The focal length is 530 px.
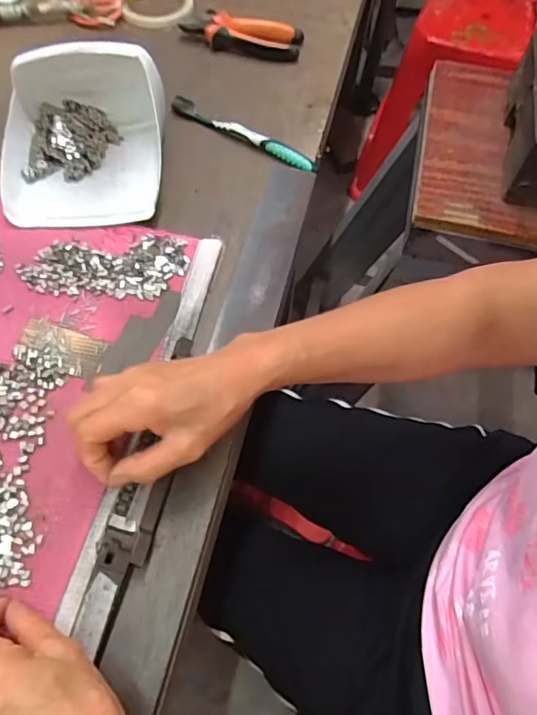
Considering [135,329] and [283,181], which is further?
[283,181]

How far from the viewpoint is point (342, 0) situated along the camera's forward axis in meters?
0.72

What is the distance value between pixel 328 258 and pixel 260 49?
1.724 feet

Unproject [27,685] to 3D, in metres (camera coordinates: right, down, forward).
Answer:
(-0.122, 0.166, 0.265)

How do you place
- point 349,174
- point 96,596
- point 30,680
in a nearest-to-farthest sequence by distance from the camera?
1. point 30,680
2. point 96,596
3. point 349,174

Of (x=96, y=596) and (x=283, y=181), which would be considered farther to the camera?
(x=283, y=181)

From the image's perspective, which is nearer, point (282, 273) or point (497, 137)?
point (282, 273)

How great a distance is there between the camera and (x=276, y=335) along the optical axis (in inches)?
15.03

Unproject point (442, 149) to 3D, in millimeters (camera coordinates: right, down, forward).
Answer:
(206, -249, 645)

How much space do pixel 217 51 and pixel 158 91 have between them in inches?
6.70

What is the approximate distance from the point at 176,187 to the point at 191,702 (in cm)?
84.3

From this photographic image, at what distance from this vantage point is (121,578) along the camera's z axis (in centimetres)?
34.7

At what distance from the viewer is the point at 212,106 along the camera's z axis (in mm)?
591

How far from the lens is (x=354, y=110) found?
1.68m

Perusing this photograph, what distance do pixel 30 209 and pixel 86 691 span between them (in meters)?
0.41

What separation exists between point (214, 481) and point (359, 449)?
0.25 meters

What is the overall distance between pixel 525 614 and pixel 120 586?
24.5 cm

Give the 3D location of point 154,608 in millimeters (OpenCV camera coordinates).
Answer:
(-78, 171, 359)

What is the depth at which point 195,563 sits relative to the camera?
1.217 feet

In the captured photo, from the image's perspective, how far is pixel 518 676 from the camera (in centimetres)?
28.3

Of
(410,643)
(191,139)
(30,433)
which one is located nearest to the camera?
(30,433)

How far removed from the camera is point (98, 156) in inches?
21.29

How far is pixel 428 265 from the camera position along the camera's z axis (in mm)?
647
